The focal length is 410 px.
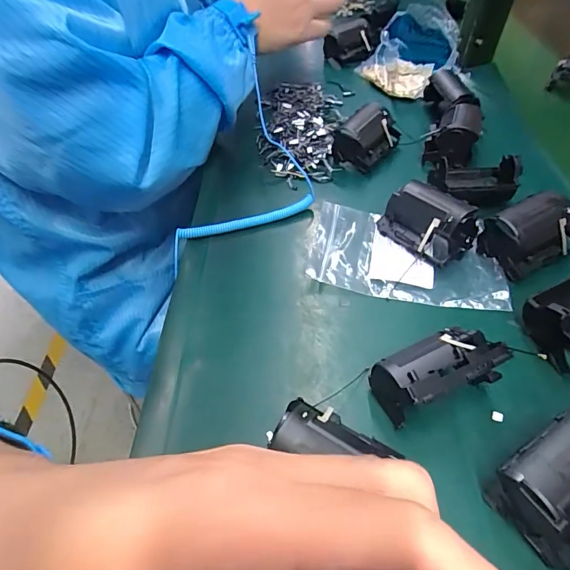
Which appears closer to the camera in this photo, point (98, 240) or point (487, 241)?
point (487, 241)

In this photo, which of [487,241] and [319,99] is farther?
[319,99]

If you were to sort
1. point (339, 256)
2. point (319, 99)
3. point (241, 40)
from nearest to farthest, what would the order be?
point (339, 256)
point (241, 40)
point (319, 99)

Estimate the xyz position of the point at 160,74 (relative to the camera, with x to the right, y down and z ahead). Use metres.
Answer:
(-0.108, -0.183, 0.361)

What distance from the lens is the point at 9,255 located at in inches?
18.14

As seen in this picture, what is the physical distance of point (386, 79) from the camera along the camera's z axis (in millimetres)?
559

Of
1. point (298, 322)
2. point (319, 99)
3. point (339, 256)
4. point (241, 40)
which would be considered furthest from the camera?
point (319, 99)

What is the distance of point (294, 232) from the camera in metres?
0.373

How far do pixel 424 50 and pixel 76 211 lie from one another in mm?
490

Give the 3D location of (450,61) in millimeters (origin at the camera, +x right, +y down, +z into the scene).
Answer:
(201, -272, 508)

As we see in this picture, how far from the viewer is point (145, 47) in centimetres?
36.8

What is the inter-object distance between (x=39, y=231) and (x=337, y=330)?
0.317 meters

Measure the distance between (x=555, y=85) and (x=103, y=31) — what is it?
57.3 cm

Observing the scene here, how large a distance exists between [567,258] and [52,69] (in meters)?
0.413

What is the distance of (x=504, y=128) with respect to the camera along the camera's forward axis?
1.814 ft

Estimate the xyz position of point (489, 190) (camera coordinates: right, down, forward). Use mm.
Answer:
(183, -84, 368)

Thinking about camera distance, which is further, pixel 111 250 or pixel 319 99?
pixel 319 99

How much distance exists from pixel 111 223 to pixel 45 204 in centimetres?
6.1

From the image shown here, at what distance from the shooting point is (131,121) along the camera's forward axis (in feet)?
1.045

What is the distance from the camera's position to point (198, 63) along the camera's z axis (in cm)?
37.4

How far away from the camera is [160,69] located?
36.5 centimetres

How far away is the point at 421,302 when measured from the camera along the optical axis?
31.6cm

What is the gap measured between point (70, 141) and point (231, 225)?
139mm
